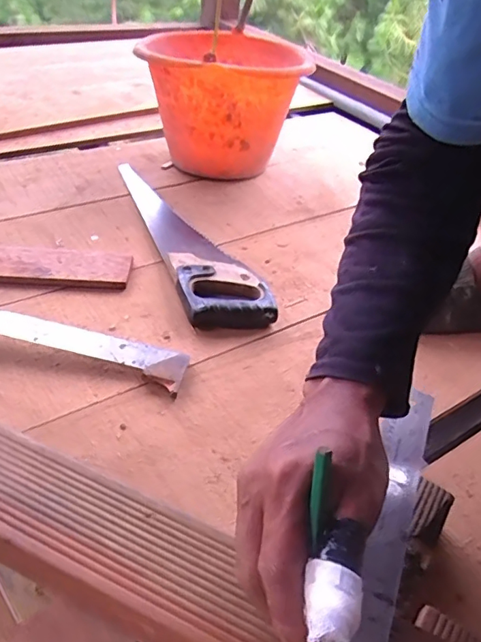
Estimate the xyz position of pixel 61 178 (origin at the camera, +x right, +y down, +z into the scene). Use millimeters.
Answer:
(-311, -248, 873)

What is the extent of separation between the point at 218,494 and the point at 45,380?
0.222m

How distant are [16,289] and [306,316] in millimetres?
370

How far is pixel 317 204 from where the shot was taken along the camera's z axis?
0.889 meters

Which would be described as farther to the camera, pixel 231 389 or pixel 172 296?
pixel 172 296

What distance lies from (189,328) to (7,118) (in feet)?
2.389

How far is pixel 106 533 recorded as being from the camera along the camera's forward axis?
33.0 centimetres

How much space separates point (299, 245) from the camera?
30.63 inches

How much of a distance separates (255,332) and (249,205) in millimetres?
329

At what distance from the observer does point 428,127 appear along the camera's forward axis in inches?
14.02

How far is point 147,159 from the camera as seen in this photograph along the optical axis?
95.6 centimetres

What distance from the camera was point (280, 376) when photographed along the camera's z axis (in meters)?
0.569

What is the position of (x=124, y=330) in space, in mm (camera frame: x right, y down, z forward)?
(-139, 11, 600)

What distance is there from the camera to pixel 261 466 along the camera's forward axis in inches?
10.86

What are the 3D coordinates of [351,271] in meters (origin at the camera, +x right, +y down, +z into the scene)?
(0.083, -0.037, 0.375)

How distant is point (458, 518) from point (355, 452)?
249 mm

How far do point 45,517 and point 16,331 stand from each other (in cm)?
27.7

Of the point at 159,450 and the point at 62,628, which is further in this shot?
the point at 159,450

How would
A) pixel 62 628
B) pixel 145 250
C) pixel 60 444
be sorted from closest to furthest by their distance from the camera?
pixel 62 628 < pixel 60 444 < pixel 145 250

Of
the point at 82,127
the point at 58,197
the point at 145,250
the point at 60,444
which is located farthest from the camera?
the point at 82,127

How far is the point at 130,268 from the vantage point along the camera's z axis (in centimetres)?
68.1

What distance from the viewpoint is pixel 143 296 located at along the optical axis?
25.41 inches

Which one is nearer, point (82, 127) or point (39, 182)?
point (39, 182)
